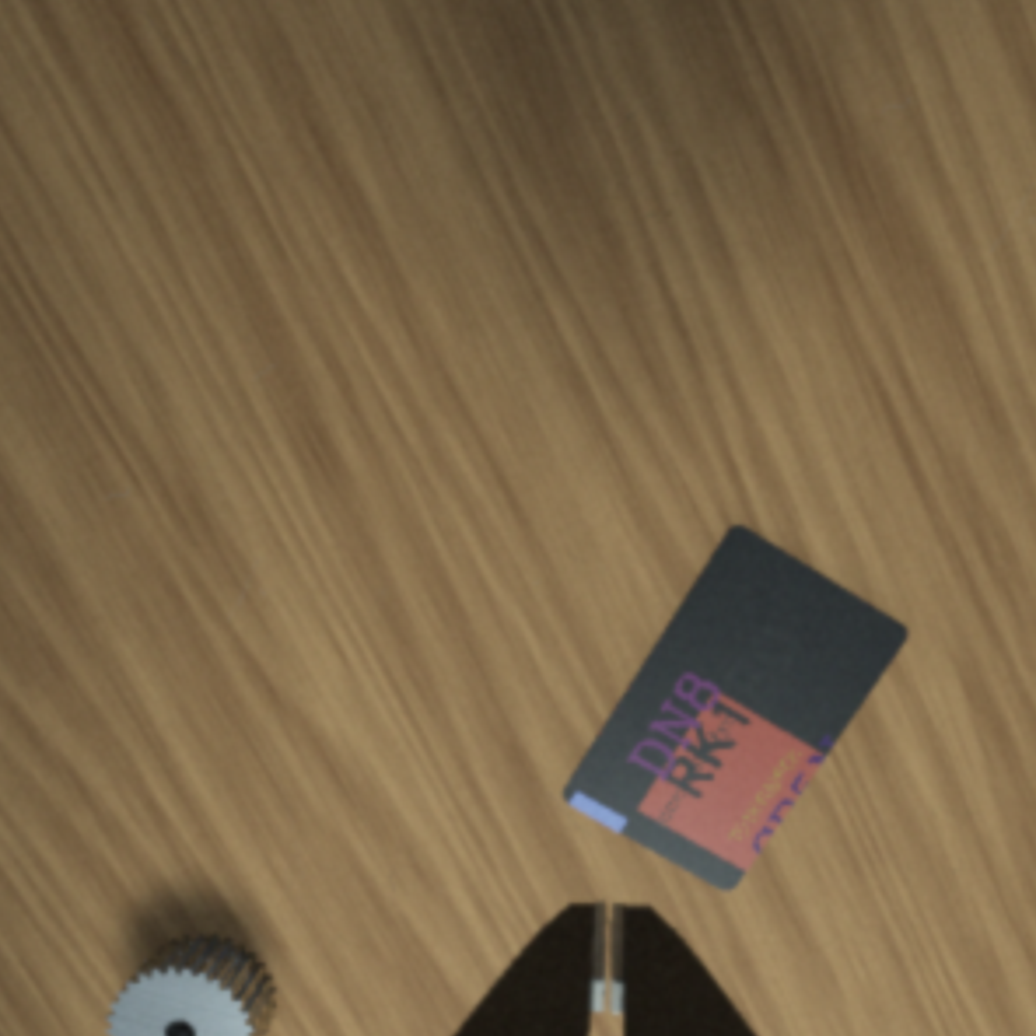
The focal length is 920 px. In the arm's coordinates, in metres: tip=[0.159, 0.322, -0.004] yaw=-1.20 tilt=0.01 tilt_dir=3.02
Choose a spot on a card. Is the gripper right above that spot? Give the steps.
Card: at (733, 708)
Spot straight below the gripper: (615, 730)
Gap right in the picture ≈ 0.030 m
Gap up in the picture ≈ 0.006 m
Picture right, in the arm's axes = (cos(yaw), sin(yaw)) = (cos(-1.20), sin(-1.20)) = (0.362, -0.932)
Picture up, in the arm's axes = (-sin(yaw), cos(yaw)) = (0.932, 0.362)
Move = gap right · picture right + gap up · picture up = 0.030 · (0.362, -0.932) + 0.006 · (0.932, 0.362) = (0.016, -0.026) m
Target = tip + move = (0.159, 0.322) + (0.016, -0.026) = (0.175, 0.296) m
Distance to move = √(0.016² + (-0.026)²) = 0.031 m
Lined up (within 0.02 m)? 0.031 ≥ 0.02, so no
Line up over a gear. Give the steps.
Gear: at (194, 1016)
Spot straight below the gripper: (615, 730)
Gap right in the picture ≈ -0.107 m
Gap up in the picture ≈ -0.074 m
Picture right, in the arm's axes = (cos(yaw), sin(yaw)) = (cos(-1.20), sin(-1.20)) = (0.362, -0.932)
Picture up, in the arm's axes = (-sin(yaw), cos(yaw)) = (0.932, 0.362)
Move = gap right · picture right + gap up · picture up = -0.107 · (0.362, -0.932) + (-0.074) · (0.932, 0.362) = (-0.108, 0.073) m
Target = tip + move = (0.159, 0.322) + (-0.108, 0.073) = (0.051, 0.395) m
Distance to move = √((-0.108)² + 0.073²) = 0.130 m
Lined up already (within 0.02 m)? 0.130 ≥ 0.02, so no
